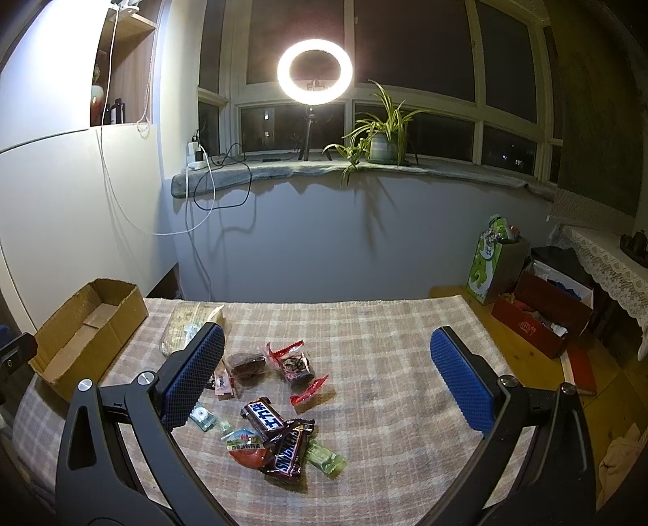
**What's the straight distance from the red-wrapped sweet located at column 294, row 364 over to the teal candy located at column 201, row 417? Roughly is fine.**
13cm

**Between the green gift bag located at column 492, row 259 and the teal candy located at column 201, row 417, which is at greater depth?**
the green gift bag

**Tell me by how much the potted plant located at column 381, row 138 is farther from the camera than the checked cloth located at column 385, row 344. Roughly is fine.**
33cm

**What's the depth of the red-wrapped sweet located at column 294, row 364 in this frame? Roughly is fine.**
28cm

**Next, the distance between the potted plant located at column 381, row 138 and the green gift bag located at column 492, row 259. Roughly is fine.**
55cm

